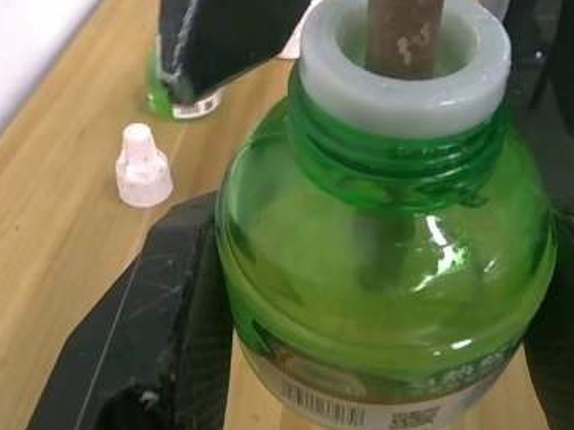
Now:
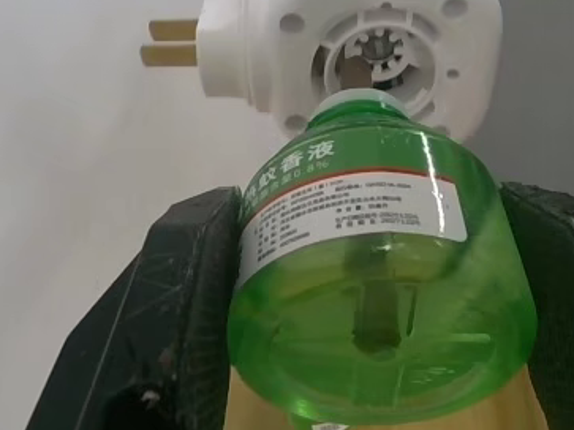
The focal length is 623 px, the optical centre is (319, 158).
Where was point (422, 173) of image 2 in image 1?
moved
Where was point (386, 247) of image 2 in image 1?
moved
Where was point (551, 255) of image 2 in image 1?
on the gripper
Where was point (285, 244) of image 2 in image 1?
moved
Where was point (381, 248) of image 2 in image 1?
moved
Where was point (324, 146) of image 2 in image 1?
moved
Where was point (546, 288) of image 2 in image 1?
on the gripper
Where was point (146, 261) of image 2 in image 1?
on the gripper
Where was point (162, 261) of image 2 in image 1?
on the gripper
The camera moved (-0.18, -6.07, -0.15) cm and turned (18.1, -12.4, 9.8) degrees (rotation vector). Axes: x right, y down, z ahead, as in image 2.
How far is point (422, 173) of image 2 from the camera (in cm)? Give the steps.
Same point in image 1: it moved, so can't triangulate
Depth ≈ 8.1 cm
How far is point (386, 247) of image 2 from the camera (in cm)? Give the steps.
Same point in image 1: it moved, so can't triangulate
Depth ≈ 7.3 cm
